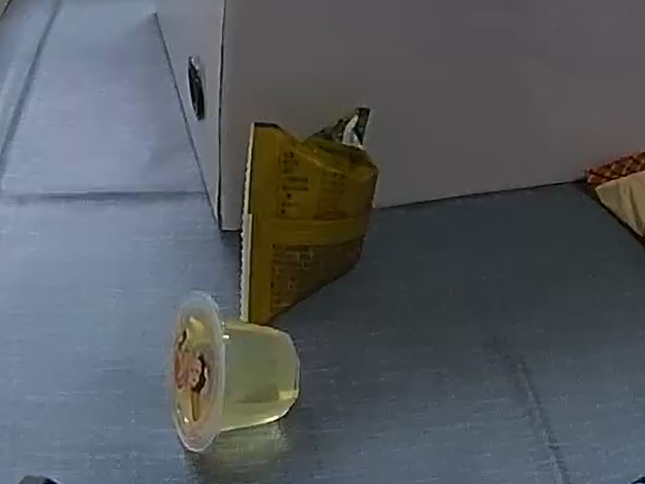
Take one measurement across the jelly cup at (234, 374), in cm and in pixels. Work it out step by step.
Physical size ≈ 4.0 cm
Edges: (171, 374), (299, 374)
Apparent size = 299 − 171 = 128 px
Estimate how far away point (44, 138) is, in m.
0.282
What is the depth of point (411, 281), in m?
0.258
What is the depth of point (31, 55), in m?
0.328
